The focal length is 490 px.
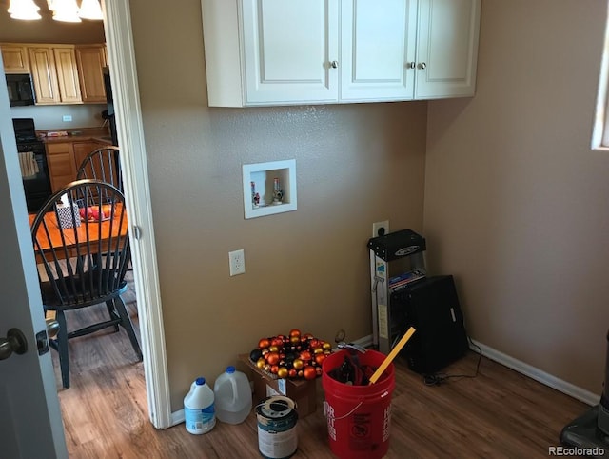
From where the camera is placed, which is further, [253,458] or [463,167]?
[463,167]

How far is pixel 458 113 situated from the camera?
8.80 feet

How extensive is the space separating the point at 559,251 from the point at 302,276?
1249 millimetres

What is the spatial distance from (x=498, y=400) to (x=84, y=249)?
7.50ft

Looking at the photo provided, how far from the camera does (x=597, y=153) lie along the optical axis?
84.4 inches

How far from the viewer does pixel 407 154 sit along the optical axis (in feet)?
9.28

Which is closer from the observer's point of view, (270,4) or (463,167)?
(270,4)

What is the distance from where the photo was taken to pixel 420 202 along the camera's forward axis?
2973 millimetres

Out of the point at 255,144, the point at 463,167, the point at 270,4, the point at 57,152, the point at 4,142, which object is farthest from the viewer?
the point at 57,152

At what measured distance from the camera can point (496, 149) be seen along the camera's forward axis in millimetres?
2527

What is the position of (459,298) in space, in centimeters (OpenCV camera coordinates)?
(91, 41, 291)

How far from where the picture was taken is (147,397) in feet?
8.21

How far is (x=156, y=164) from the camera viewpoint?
1980 mm

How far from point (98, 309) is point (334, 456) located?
222cm

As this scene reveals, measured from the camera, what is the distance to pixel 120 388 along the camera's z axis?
2.61 meters

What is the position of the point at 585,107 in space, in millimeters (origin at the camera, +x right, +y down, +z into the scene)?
(1222, -531, 2146)

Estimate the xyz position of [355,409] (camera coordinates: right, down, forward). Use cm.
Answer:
(20, 70, 194)

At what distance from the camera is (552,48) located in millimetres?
2217

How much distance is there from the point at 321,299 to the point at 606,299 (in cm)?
134

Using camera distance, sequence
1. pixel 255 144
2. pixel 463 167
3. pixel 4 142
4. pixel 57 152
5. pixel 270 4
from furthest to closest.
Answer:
1. pixel 57 152
2. pixel 463 167
3. pixel 255 144
4. pixel 270 4
5. pixel 4 142

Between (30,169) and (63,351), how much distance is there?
4318 millimetres

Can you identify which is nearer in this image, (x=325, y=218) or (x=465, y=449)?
(x=465, y=449)

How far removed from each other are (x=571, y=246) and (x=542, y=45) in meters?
0.93
